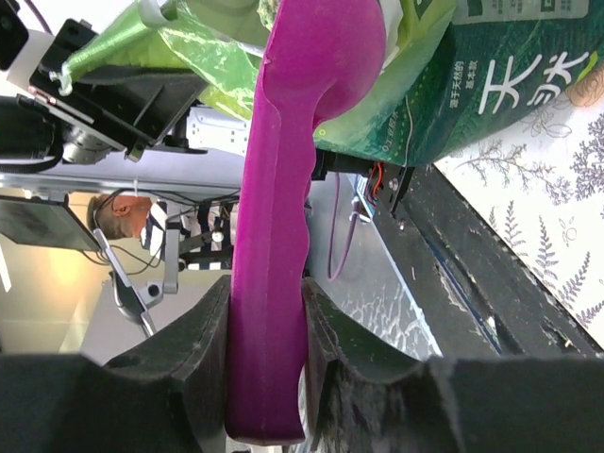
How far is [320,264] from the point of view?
2.575 ft

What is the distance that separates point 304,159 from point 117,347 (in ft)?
8.21

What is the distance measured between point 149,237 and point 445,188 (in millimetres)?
698

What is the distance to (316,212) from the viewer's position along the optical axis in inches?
32.68

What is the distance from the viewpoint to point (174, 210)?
878 millimetres

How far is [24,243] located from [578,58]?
1.01 metres

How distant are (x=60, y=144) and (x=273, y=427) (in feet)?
1.20

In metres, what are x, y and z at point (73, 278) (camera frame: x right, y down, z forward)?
(-1.775, 0.406, 3.017)

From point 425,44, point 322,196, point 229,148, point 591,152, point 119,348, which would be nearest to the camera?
point 425,44

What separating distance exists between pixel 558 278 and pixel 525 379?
0.895 feet

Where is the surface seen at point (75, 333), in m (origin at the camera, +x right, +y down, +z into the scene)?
(-1.878, 0.886, 3.211)

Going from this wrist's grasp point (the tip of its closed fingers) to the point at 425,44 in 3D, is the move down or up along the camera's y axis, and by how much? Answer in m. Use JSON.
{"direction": "up", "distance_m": 0.111}

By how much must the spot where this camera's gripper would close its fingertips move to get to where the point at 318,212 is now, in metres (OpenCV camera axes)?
(0.043, -0.047, 0.671)

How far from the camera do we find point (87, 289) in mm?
3080

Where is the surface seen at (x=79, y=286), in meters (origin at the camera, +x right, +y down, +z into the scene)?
(-1.745, 0.470, 3.058)

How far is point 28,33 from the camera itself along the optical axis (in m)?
0.29

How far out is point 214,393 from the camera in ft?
0.27

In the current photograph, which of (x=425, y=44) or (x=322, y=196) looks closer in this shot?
(x=425, y=44)

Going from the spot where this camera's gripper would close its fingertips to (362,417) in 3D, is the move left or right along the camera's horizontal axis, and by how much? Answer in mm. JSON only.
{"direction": "right", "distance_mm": 20}

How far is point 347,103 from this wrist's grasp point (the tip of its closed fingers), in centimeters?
7.1

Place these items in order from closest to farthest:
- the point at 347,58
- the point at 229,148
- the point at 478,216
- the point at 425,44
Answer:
1. the point at 347,58
2. the point at 425,44
3. the point at 478,216
4. the point at 229,148

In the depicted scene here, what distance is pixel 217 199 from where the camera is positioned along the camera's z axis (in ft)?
2.85

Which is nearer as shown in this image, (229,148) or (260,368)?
(260,368)

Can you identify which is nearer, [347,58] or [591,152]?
[347,58]

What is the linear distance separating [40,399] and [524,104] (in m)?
0.29

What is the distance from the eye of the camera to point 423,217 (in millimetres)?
430

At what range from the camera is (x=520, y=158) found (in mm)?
305
